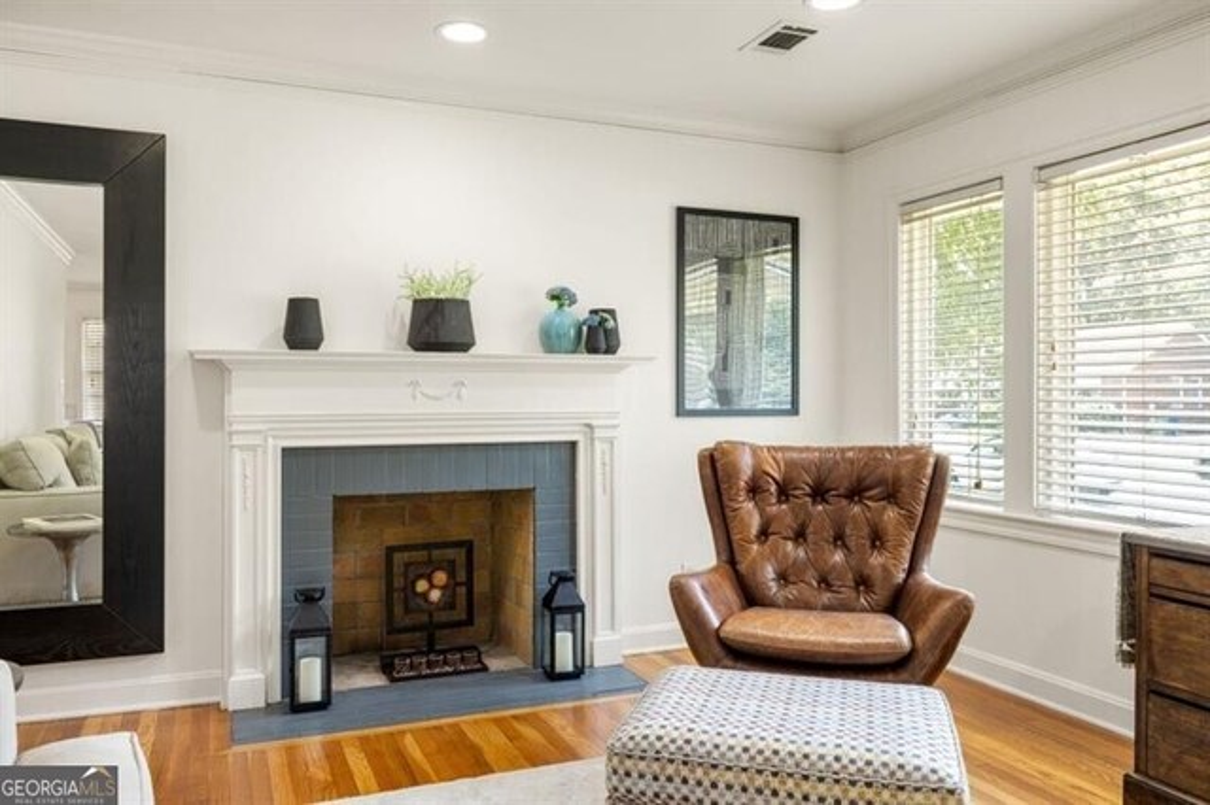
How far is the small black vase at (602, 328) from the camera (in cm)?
405.5
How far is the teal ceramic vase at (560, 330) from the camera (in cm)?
395.7
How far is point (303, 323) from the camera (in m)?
3.547
